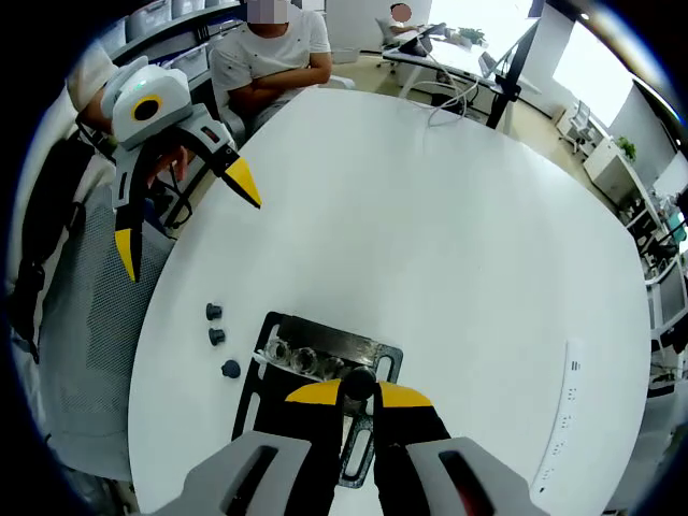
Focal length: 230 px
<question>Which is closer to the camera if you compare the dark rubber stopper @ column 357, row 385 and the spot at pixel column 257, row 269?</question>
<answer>dark rubber stopper @ column 357, row 385</answer>
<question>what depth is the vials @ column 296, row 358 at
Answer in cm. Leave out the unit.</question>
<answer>15.5</answer>
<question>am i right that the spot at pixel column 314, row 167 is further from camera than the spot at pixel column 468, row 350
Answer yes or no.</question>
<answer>Yes</answer>
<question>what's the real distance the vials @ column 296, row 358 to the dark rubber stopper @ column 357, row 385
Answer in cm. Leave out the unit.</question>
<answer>6.5</answer>
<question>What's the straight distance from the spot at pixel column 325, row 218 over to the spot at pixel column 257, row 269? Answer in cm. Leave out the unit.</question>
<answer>9.6</answer>
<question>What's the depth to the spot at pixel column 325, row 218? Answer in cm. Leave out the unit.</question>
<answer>25.9</answer>
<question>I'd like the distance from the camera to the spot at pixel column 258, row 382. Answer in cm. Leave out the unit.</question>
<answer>18.4</answer>
